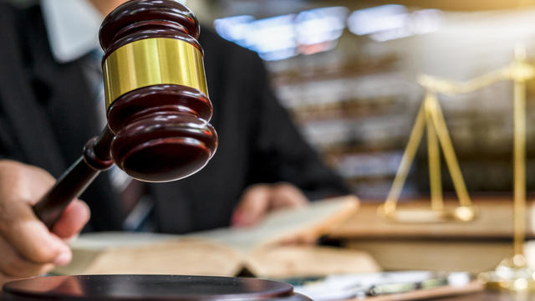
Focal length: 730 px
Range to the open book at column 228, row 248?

About 77.4 centimeters

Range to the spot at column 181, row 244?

About 76.2 centimeters

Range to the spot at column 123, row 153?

About 50.8 centimeters

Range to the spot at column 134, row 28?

About 51.9 centimeters

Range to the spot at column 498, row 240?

About 94.2 centimeters

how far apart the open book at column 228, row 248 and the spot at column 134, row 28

About 32.3 centimeters

